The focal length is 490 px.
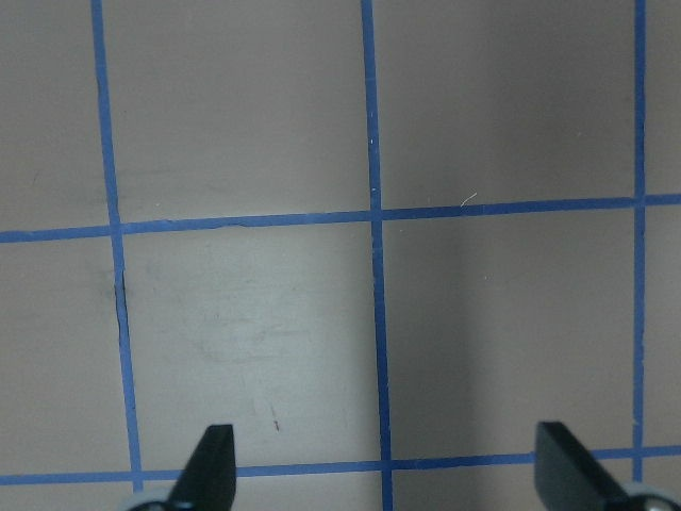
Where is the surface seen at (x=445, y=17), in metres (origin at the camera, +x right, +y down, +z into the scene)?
(0.088, -0.210, 0.435)

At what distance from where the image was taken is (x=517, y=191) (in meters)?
0.447

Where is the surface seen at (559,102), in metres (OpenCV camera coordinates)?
(0.192, -0.136, 0.440)

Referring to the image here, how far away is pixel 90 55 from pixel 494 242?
0.401 m

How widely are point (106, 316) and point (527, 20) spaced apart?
0.467 meters

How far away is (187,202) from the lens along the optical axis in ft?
1.479

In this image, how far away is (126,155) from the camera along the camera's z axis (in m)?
0.447

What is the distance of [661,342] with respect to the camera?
458 mm

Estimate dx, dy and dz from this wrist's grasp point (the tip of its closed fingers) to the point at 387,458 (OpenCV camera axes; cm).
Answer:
(2.9, 13.6, 31.0)

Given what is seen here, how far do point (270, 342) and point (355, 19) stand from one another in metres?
0.302

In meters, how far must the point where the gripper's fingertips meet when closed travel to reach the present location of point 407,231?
0.305

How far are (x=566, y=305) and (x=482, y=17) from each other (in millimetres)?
270

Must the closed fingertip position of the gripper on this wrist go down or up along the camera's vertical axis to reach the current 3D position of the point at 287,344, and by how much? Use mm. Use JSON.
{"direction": "down", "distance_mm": 26}

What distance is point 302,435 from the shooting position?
469 millimetres

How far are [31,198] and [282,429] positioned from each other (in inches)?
12.47

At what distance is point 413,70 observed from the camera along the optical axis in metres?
0.439

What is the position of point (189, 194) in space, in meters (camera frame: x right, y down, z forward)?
(-0.142, -0.055, 0.450)

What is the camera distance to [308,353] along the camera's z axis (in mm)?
462

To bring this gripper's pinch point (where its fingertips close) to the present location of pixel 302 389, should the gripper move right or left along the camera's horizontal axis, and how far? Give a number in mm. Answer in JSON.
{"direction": "left", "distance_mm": 52}

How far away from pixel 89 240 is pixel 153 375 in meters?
0.139

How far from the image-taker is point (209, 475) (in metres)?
0.118

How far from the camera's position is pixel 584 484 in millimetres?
115
